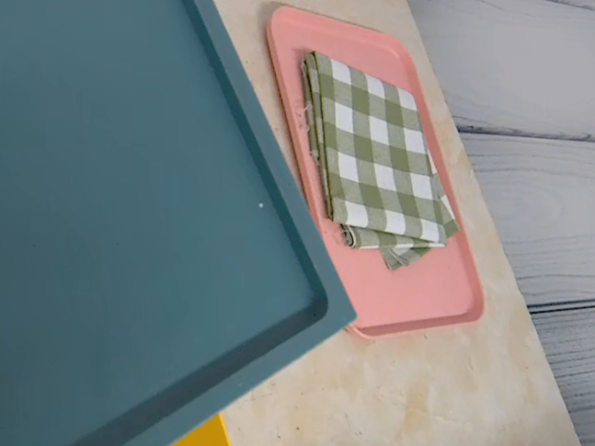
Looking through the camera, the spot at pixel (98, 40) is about 0.176m away.
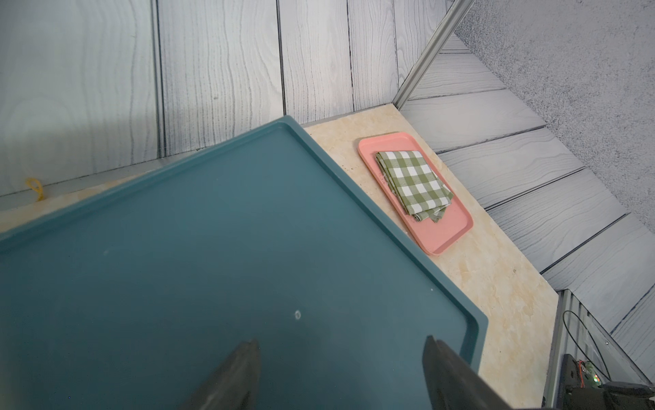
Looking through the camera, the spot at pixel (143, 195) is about 0.118m away.
